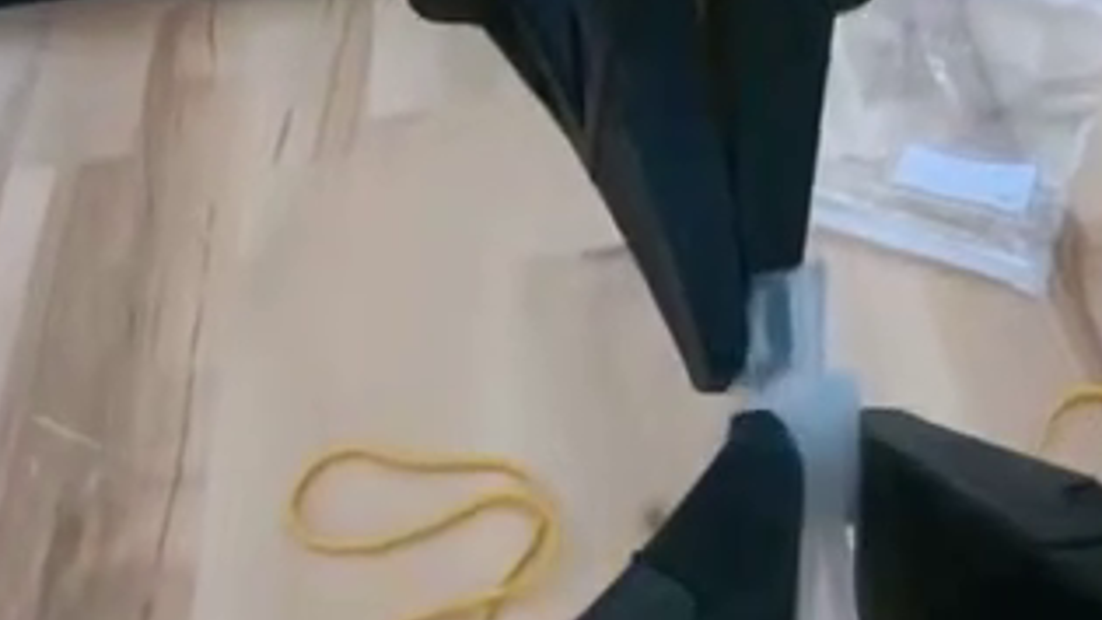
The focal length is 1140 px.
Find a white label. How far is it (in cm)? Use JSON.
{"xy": [960, 180], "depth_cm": 38.2}
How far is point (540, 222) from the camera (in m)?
0.381
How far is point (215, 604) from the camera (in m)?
0.307
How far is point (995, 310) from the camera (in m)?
0.352
